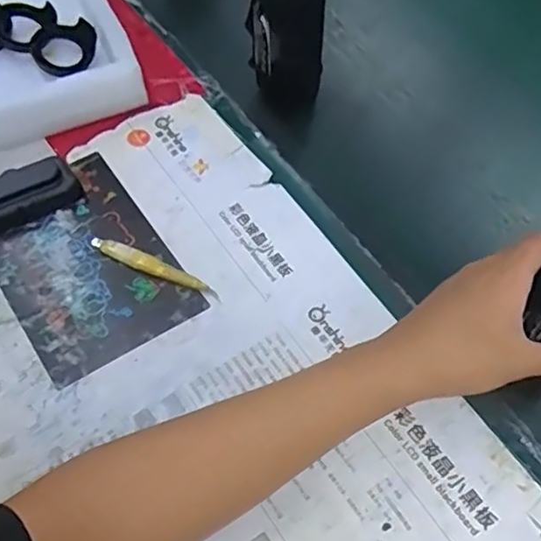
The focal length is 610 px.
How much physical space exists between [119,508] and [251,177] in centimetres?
35.8

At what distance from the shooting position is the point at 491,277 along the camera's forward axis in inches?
15.87

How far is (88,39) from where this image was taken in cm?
65.8

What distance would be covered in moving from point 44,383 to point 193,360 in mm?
124

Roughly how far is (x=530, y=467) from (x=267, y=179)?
0.347m

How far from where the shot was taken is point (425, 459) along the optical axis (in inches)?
18.43

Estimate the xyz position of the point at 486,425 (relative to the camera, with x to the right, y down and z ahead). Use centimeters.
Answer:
(17.3, 12.6, 48.5)

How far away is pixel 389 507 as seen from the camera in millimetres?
447

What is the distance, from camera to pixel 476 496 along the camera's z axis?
454 mm

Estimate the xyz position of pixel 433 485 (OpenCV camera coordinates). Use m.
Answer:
(0.125, 0.165, 0.457)

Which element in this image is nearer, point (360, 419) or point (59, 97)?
point (360, 419)

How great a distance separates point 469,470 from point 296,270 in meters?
0.224

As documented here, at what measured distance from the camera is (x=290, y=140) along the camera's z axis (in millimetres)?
723

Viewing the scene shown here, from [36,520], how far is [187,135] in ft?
1.404

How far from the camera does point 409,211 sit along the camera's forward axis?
34.23 inches

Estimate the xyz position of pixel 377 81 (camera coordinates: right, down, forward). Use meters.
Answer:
(0.121, -0.210, 0.729)

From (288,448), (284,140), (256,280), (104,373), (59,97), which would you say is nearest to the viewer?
(288,448)

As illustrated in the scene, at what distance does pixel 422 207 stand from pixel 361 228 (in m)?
0.090

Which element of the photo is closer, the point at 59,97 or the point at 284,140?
the point at 59,97

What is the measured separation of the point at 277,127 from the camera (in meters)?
0.711

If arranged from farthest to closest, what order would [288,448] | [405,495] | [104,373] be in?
1. [104,373]
2. [405,495]
3. [288,448]

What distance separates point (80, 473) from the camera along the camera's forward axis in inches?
13.65

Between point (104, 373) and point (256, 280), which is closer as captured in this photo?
point (104, 373)
